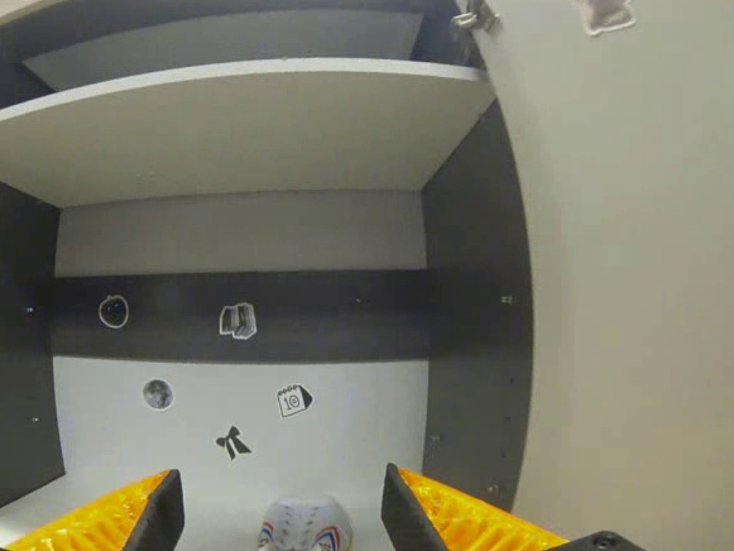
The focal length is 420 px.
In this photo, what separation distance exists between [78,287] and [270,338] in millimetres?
256

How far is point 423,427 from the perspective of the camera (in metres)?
0.45

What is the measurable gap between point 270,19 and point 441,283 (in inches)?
14.43

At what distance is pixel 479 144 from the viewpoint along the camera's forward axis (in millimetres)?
315

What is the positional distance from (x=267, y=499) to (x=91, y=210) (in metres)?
0.47

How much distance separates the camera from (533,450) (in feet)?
0.65

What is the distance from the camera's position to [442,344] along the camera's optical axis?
1.354ft

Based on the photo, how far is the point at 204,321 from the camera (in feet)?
1.41

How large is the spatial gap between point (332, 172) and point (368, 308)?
0.577 feet

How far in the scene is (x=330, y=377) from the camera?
44.3 cm

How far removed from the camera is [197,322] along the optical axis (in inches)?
16.86

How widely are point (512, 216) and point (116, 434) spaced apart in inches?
19.74

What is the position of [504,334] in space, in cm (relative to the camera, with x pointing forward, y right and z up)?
(27.8, 10.1, -4.5)

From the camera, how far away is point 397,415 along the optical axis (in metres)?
0.45

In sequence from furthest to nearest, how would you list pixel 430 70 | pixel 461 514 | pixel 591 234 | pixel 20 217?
1. pixel 20 217
2. pixel 430 70
3. pixel 591 234
4. pixel 461 514

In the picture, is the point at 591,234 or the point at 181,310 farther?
the point at 181,310

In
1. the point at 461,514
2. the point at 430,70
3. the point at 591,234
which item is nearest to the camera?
the point at 461,514

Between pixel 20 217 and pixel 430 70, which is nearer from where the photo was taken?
pixel 430 70

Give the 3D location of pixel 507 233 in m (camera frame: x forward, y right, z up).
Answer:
(0.279, 0.102, 0.035)

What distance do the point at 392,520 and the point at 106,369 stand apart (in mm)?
430

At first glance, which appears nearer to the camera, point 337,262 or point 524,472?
point 524,472

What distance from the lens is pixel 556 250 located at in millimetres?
198

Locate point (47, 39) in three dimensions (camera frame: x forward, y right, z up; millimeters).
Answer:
(265, -324, 317)
